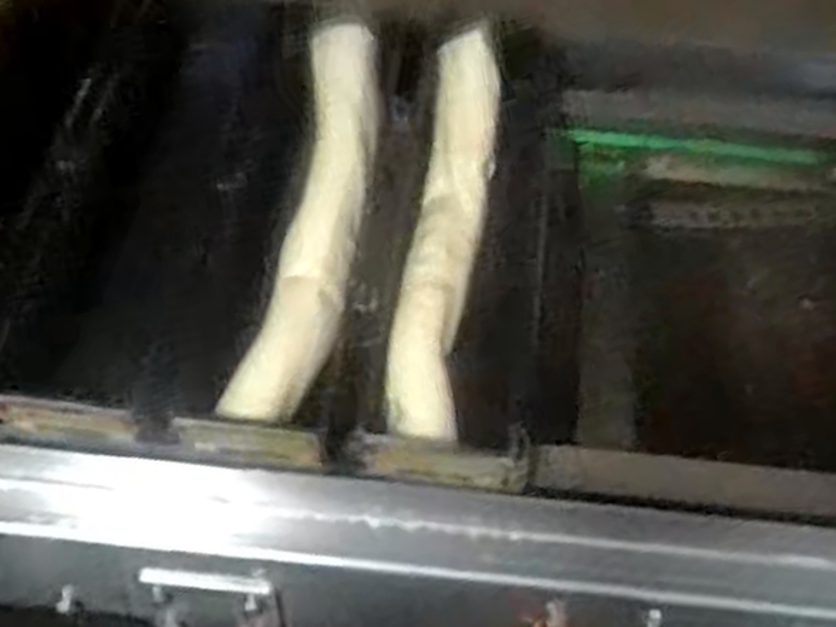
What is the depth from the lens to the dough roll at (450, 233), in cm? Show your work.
Edges: (474, 21), (414, 439)
Real size across the line of sight ≈ 29.0 cm
Apparent size = √((474 - 414)² + (439 - 21)²) = 422 px
Focal length ≈ 1080 px
Distance from the camera = focal length · real size / apparent size = 1080 · 29.0 / 422 = 74.2 cm
